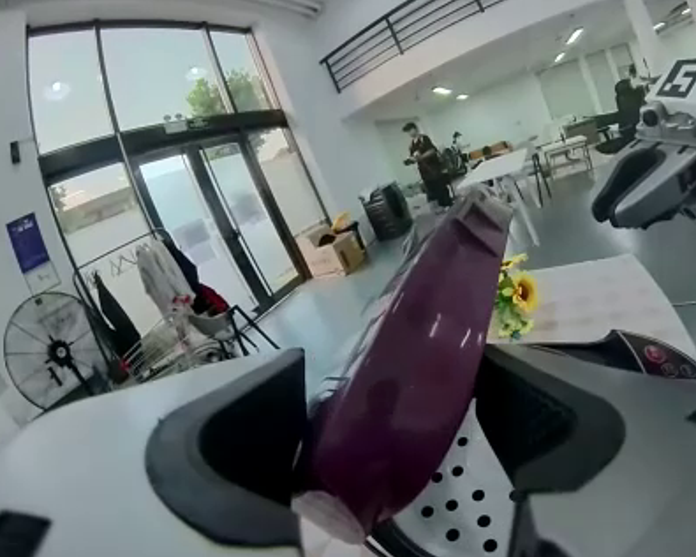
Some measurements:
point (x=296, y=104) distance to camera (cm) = 395.7
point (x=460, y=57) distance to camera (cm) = 310.0
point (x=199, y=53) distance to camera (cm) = 292.2
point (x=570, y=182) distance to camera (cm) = 293.6
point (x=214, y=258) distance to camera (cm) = 328.1
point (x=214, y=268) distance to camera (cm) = 327.7
